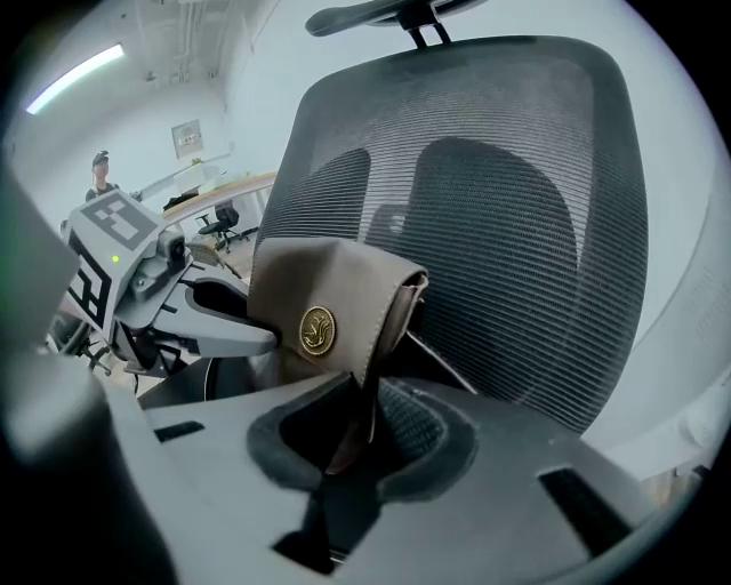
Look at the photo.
please estimate depth for point (225, 317)
I'd say 0.116 m.
Tell me how far into the scene the round gold badge located at (315, 329) sits, measured from the camera.
Approximately 0.125 m.
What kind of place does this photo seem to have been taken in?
An office or workshop room
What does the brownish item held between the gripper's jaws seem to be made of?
It seems to be made of leather or a leather-like material with stitched edges.
Along the viewing direction, how far away is point (383, 339)?
It's 0.099 m away.
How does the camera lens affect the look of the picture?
Fisheye distortion with dark corners
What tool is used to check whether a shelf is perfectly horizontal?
A spirit level
